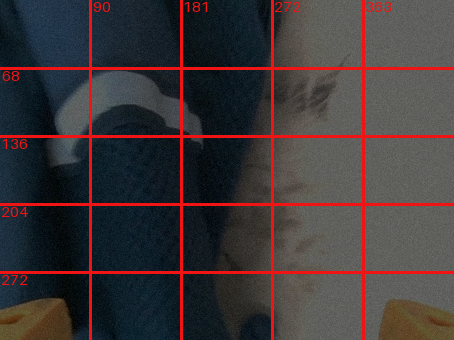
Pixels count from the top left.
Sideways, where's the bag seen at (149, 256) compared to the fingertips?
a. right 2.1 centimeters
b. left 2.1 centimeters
b.
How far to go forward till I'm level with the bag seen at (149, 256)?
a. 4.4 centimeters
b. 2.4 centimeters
b.
